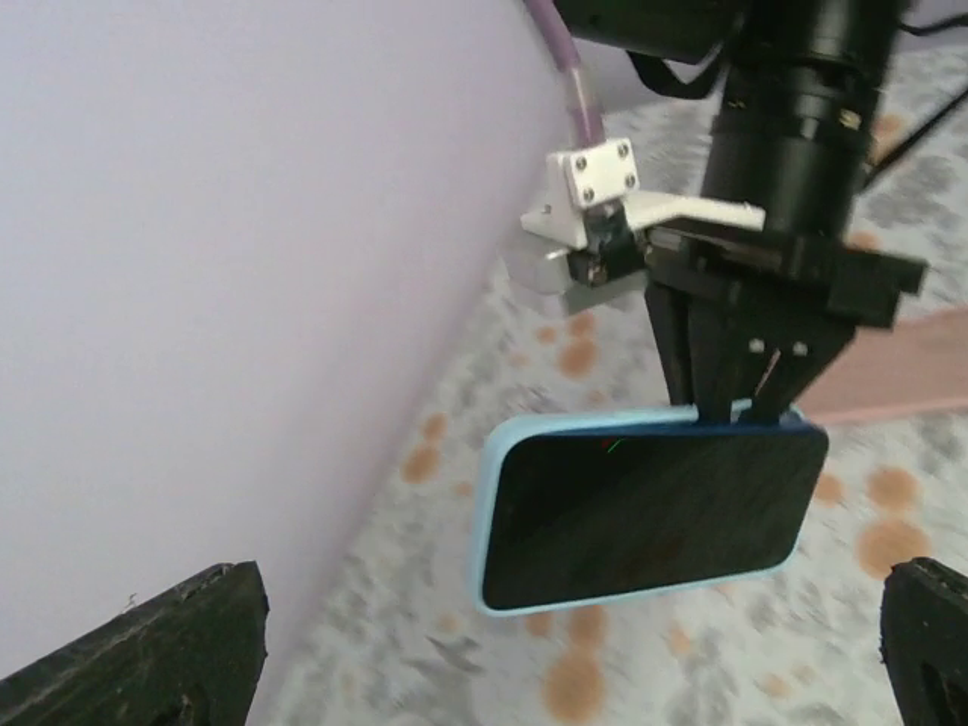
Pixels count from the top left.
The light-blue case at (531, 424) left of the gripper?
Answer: yep
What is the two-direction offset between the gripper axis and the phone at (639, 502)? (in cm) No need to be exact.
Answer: right 3; down 8
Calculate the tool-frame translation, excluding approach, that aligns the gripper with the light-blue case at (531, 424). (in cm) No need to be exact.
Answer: left 1; down 4
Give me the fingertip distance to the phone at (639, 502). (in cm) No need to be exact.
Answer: 15
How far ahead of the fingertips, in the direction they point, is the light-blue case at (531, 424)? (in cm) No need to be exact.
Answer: 11
